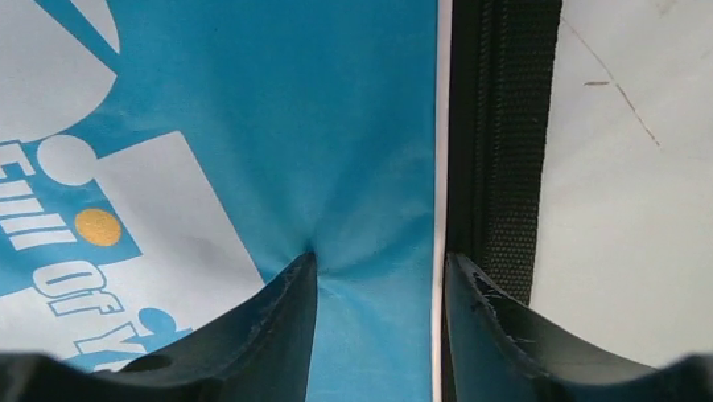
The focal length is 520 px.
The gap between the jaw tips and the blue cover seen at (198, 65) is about 7.2 centimetres.
